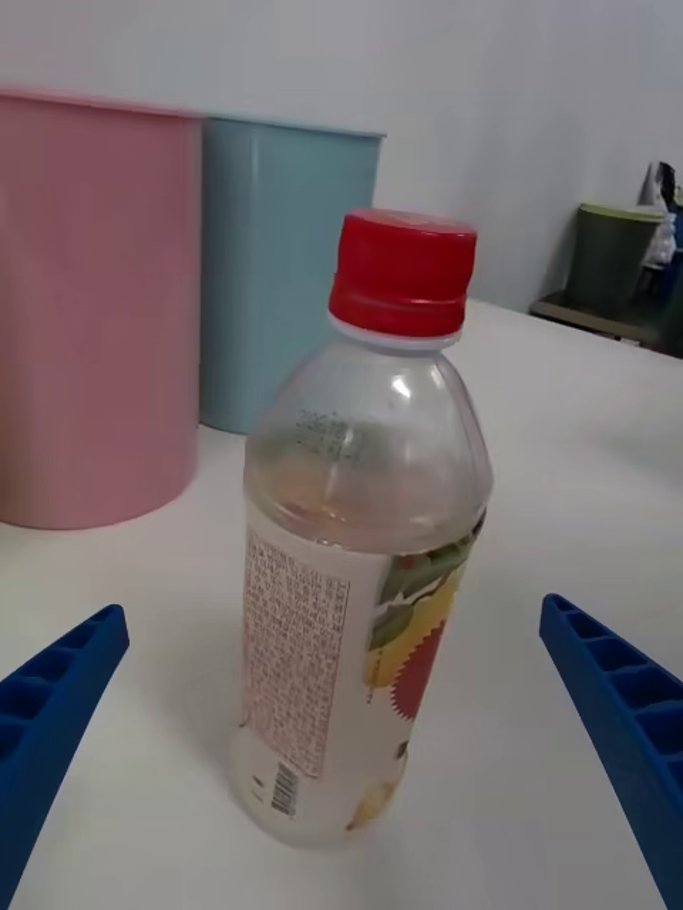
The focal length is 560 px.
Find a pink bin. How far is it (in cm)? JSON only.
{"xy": [100, 238], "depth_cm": 25.7}
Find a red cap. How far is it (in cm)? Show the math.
Location: (387, 273)
Edges: (337, 263), (466, 284)
Size in pixels = sqrt((466 - 337)**2 + (284 - 263)**2) = 131 px
Real size ~ 2.8 cm
Distance from the camera = focal length * real size / size in pixels = 560 * 2.8 / 131 = 12.0 cm
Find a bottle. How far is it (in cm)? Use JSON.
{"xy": [366, 498], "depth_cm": 12.7}
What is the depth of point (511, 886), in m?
0.192
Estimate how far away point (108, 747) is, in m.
0.225
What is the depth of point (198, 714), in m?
0.241
